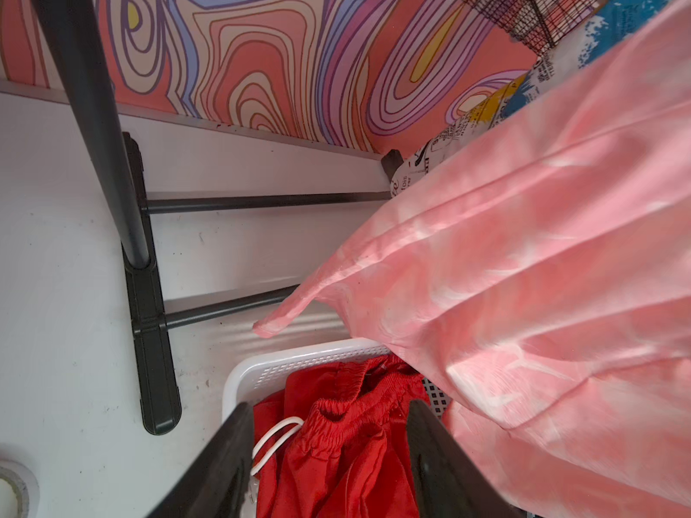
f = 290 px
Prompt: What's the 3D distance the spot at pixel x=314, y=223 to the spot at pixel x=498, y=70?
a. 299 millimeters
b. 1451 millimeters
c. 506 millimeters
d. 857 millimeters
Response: c

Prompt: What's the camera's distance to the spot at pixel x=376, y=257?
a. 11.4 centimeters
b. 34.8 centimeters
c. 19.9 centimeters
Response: c

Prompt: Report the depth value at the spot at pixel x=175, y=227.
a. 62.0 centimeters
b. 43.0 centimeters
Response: b

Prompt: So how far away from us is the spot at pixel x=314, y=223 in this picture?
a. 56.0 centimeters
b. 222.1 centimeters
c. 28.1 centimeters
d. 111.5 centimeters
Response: a

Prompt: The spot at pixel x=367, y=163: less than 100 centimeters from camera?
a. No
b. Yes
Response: b

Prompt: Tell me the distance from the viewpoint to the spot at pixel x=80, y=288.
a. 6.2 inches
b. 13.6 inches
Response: b

